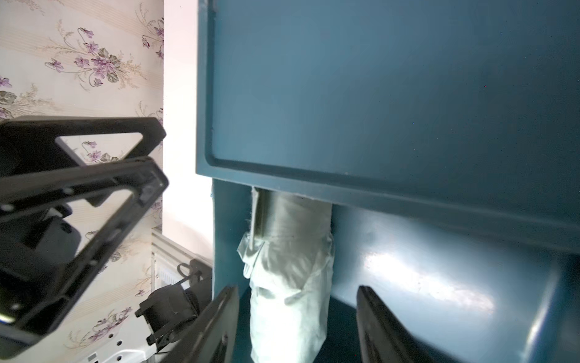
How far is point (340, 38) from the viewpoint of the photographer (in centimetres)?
7.2

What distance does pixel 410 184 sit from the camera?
0.064 m

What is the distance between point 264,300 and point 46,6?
0.677m

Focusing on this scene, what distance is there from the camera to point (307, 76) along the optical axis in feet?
0.263

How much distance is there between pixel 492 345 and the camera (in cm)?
11.0

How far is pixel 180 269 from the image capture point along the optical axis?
0.530 metres

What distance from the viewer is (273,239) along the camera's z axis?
11.1 cm

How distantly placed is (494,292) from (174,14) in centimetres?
70.4

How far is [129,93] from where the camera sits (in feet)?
1.786

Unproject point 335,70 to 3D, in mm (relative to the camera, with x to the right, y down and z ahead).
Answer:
(16, -37, 74)

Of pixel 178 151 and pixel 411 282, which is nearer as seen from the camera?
pixel 411 282

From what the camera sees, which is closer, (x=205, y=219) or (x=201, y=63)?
(x=201, y=63)

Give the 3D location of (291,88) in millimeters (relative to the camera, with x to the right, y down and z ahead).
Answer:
(1, -35, 84)

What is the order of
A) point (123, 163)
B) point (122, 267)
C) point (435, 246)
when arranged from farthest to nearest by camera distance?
point (122, 267) > point (435, 246) > point (123, 163)

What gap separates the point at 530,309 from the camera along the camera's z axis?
0.100 meters

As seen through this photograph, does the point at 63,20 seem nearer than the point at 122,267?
Yes

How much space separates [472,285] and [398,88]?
0.114m

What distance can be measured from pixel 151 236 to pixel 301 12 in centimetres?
73.6

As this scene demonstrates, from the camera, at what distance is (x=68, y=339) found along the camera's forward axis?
1.705 feet

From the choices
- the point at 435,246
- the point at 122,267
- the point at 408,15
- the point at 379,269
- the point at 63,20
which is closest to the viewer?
the point at 408,15

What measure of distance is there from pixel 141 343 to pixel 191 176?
0.309m

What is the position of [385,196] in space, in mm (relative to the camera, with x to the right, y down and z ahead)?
(31, 5, 66)
